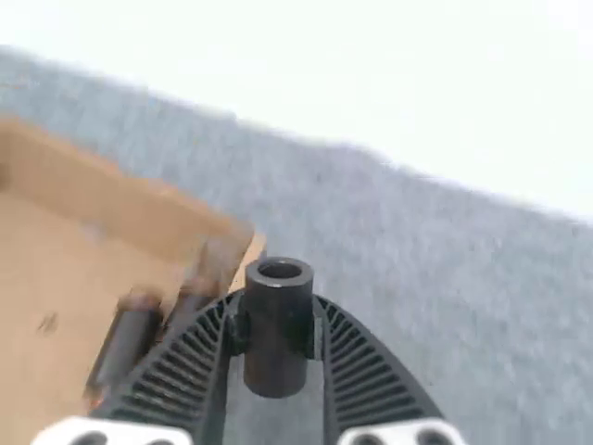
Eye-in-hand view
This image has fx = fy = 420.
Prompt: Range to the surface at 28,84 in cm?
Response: 29.2cm

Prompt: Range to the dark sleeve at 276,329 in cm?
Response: 11.1cm

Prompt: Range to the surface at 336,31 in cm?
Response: 30.5cm

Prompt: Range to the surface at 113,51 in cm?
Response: 31.7cm

